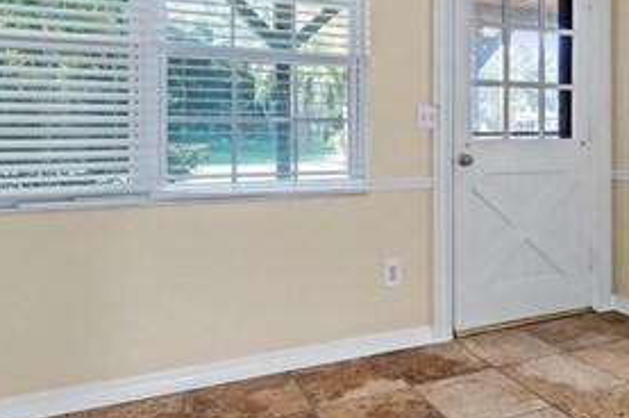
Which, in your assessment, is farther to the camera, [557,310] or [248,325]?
[557,310]

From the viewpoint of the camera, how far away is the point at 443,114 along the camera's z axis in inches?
118

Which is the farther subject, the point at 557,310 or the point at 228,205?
the point at 557,310

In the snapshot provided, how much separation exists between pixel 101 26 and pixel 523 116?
2180mm

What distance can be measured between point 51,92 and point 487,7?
2152 mm

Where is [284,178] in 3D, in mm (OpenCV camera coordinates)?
(-109, -158, 2859)

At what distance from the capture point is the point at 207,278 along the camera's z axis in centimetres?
280

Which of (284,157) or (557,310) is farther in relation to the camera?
(557,310)

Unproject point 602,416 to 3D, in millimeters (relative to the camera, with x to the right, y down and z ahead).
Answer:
(1128, 800, 2235)

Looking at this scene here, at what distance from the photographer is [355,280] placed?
9.88 feet

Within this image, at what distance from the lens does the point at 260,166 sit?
2.82 meters

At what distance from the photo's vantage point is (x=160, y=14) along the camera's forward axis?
2.62m

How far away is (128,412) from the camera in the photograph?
265cm

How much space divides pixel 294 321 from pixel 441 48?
1535 mm

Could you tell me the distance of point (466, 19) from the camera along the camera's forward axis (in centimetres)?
300

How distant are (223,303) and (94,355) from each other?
1.70 ft

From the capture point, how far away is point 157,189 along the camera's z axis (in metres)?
2.70

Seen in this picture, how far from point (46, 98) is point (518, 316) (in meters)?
2.58

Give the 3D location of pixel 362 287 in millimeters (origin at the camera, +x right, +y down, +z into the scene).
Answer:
(269, 375, 3029)

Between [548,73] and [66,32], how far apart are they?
2459mm

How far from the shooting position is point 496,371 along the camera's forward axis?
2.76 metres
